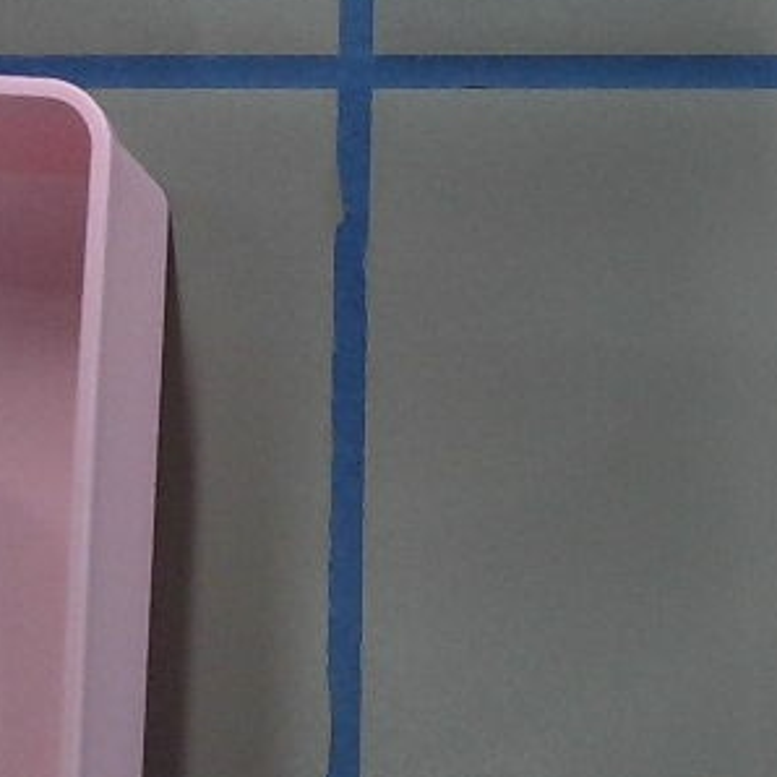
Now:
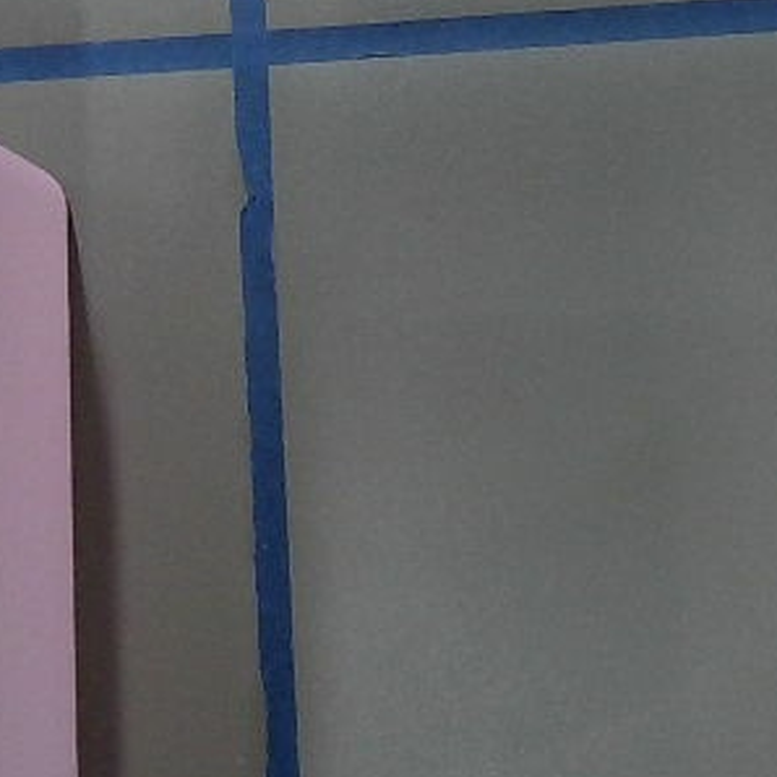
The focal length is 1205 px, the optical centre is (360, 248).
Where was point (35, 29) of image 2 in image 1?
[147, 40]
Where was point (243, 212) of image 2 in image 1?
[339, 229]
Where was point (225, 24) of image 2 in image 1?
[333, 47]
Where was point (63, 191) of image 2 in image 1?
[166, 198]
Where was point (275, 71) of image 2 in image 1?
[378, 95]
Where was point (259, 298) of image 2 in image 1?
[349, 313]
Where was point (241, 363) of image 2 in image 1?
[327, 375]
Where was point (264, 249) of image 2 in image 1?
[357, 266]
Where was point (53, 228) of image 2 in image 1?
[159, 233]
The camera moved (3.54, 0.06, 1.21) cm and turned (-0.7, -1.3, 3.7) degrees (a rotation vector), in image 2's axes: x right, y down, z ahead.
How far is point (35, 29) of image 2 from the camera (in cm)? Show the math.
Match in image 1: (147, 40)
Lens distortion: small
Without the rotation = (147, 40) rotated by (0.7, 1.3, -3.7) degrees = (161, 39)
Parallax in x = 161 - 35 = 126 px
Pixels from centre = 161 - 360 = -199 px
Depth = (focal length * move right - pixels from centre * move ahead) / parallax = (1205 * 3.54 - (-199) * 1.21) / 126 = (4265.7 - (-240.79)) / 126 = 4506.49 / 126 = 35.8 cm
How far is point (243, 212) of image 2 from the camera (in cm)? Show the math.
Match in image 1: (339, 229)
Lens distortion: small
Without the rotation = (339, 229) rotated by (0.7, 1.3, -3.7) degrees = (365, 215)
Parallax in x = 365 - 243 = 122 px
Pixels from centre = 365 - 360 = 5 px
Depth = (focal length * move right - pixels from centre * move ahead) / parallax = (1205 * 3.54 - 5 * 1.21) / 122 = (4265.7 - 6.05) / 122 = 4259.65 / 122 = 34.9 cm
